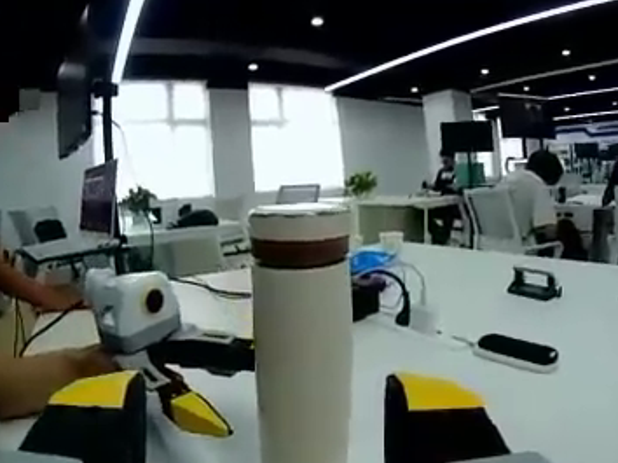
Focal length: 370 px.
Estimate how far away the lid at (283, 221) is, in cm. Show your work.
Physical size ≈ 5.6 cm
Edge pixels: (248, 221), (350, 221)
Apparent size = 350 − 248 = 102 px
Distance = focal length × physical size / apparent size = 370 × 5.6 / 102 = 20.3 cm
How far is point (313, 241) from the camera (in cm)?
19.2
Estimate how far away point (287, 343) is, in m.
0.198
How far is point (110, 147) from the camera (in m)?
1.108
